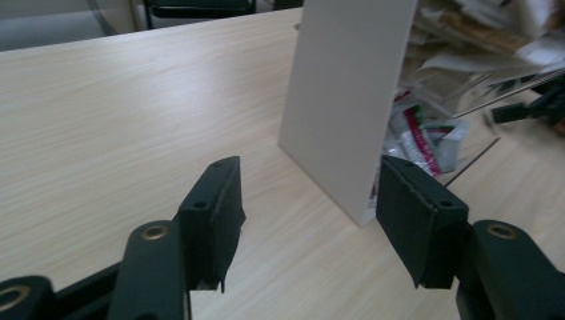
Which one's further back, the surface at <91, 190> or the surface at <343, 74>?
the surface at <91, 190>
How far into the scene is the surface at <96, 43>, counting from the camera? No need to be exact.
15in
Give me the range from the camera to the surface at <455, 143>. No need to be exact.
10in
